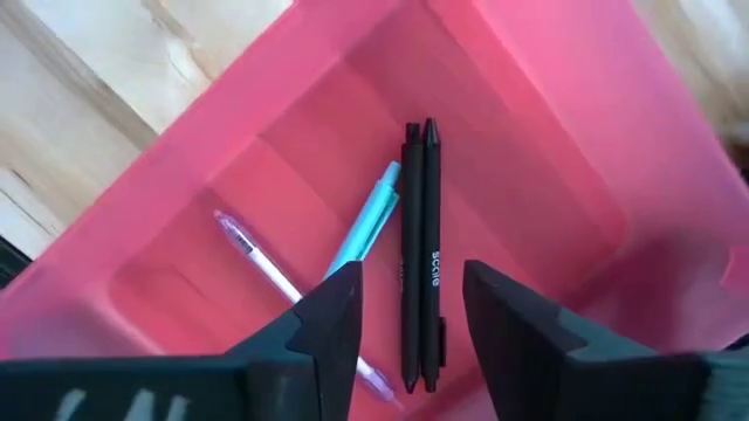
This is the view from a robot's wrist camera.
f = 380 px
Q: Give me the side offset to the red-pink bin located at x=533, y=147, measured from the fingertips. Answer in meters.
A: 0.063 metres right
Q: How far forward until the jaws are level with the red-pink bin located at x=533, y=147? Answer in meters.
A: about 0.089 metres
